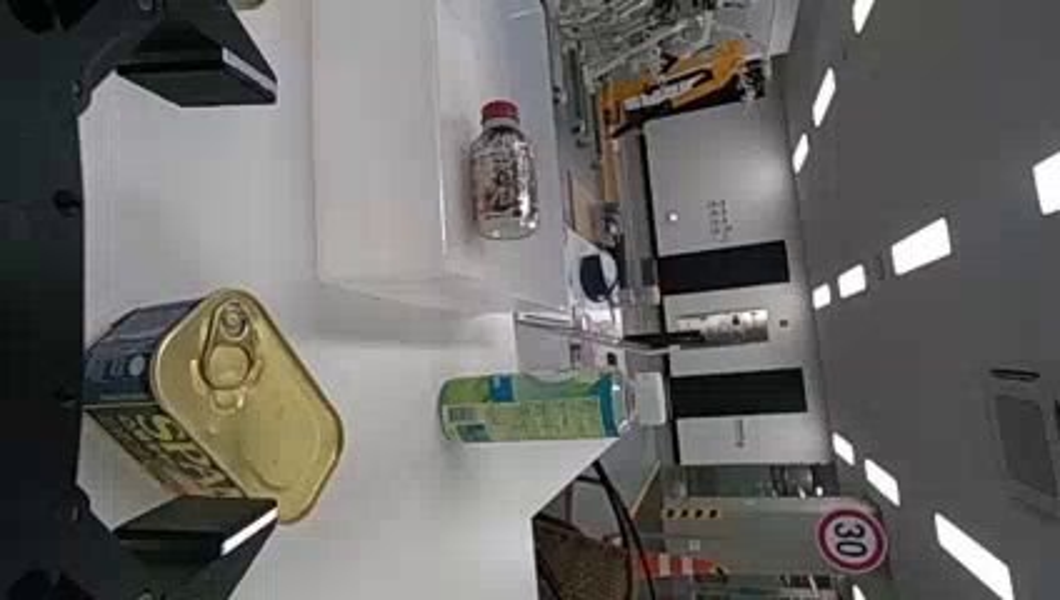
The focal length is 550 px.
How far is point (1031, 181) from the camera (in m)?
2.946
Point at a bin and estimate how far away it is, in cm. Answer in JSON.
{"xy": [376, 151], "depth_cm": 33.3}
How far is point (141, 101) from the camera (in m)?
0.240
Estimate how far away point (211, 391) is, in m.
0.199
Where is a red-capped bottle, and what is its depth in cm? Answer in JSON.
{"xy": [503, 176], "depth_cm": 50.9}
